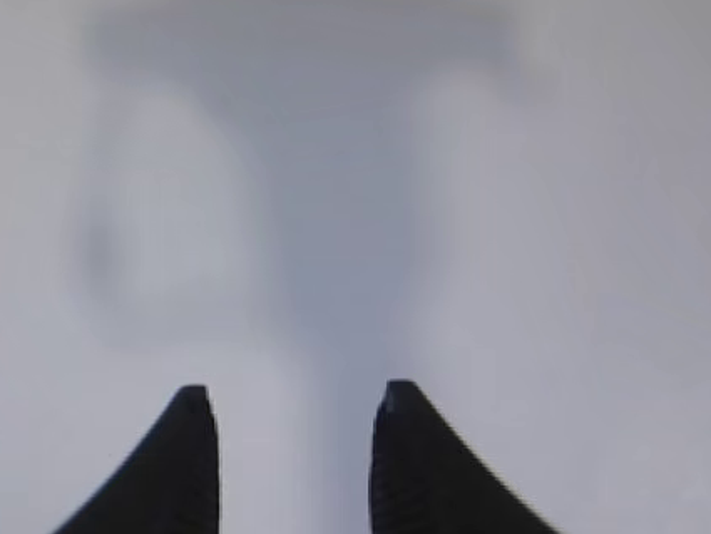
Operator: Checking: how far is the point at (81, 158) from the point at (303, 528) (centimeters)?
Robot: Best guess: 18.1 centimetres.
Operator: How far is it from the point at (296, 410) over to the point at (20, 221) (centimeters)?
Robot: Around 13.9 centimetres.
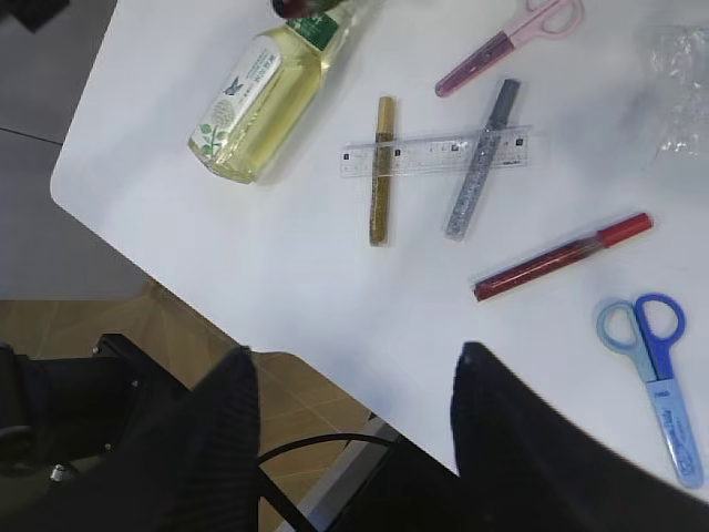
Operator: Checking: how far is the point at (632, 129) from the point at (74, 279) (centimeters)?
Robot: Best guess: 141.6 centimetres.
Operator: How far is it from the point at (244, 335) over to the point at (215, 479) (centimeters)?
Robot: Around 47.4 centimetres.
